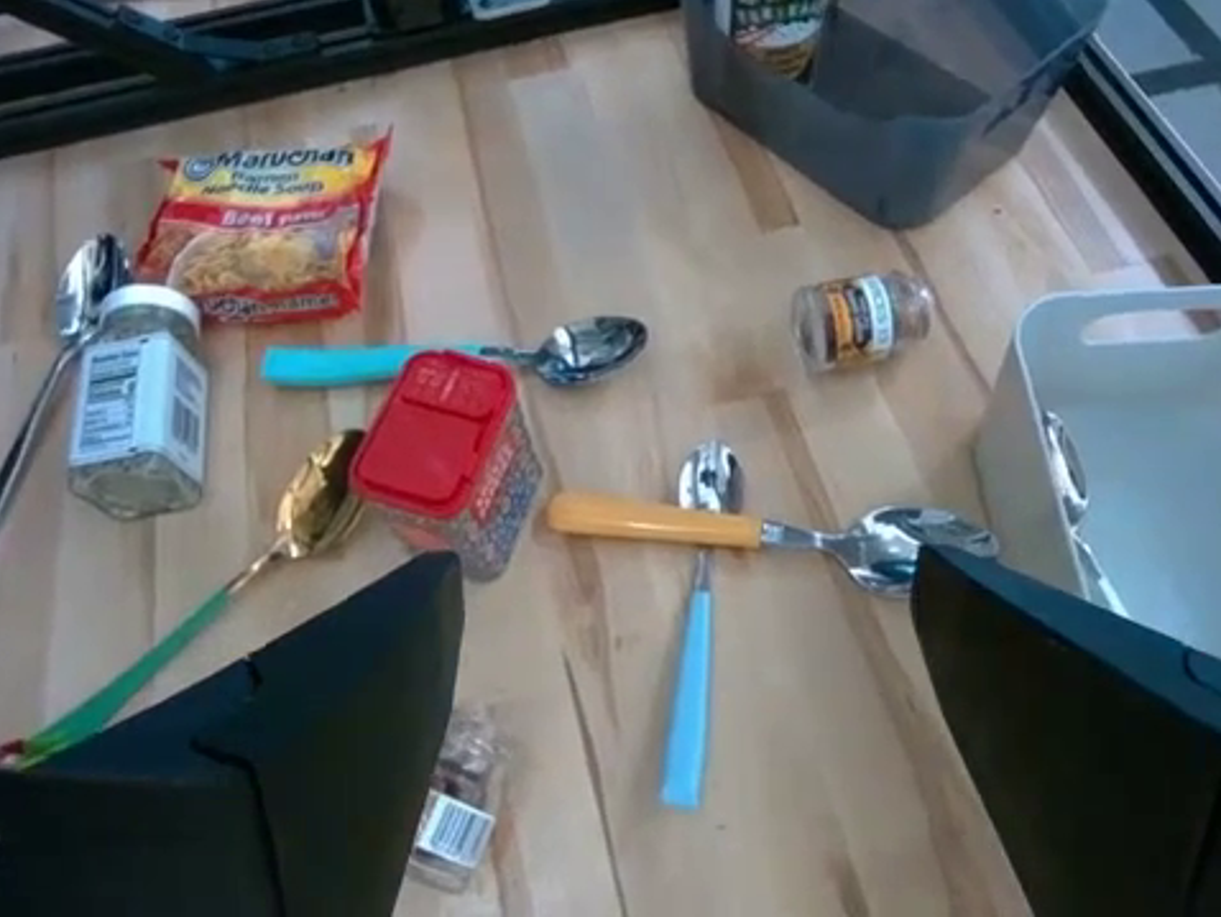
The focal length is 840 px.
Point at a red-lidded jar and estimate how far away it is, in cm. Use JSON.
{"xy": [443, 471], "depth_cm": 30.5}
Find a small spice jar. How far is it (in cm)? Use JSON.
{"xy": [136, 466], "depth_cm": 36.4}
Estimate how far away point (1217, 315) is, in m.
0.361
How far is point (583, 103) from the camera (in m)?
0.511
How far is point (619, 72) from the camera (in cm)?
52.2
